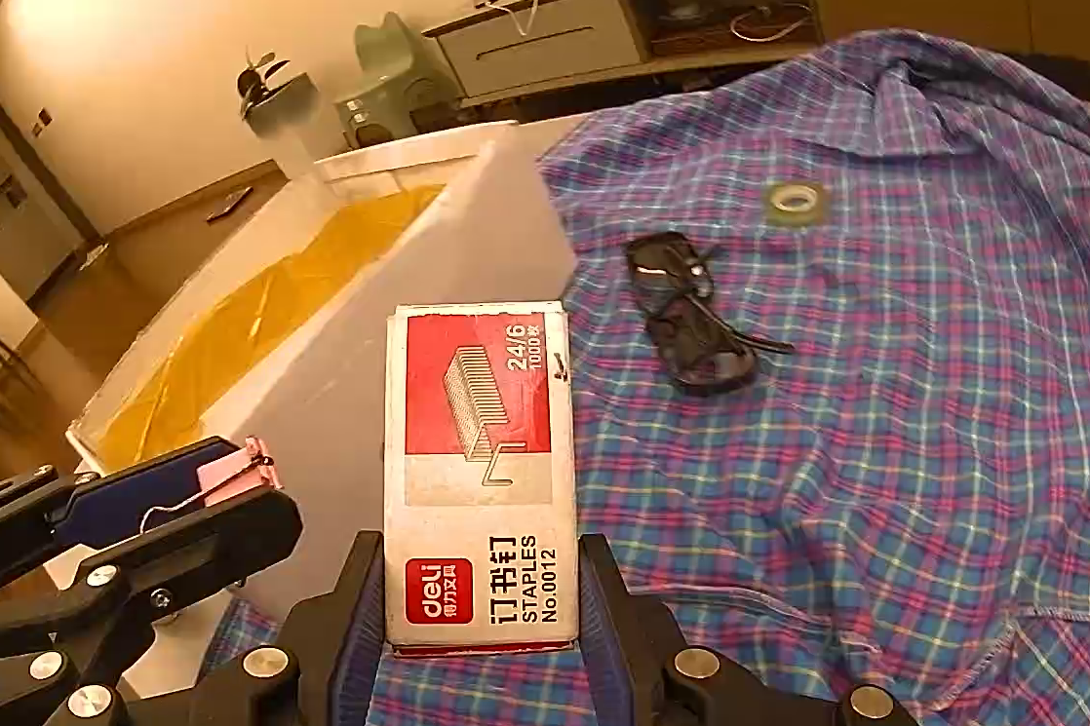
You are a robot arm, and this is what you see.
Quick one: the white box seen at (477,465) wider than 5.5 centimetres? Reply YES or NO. NO
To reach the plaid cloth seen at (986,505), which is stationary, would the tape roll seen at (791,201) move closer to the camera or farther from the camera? Closer
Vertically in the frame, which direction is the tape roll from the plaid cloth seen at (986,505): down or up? Up
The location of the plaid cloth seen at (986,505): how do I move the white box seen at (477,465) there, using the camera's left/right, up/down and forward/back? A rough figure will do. 21 centimetres right, then 3 centimetres down, then 6 centimetres forward
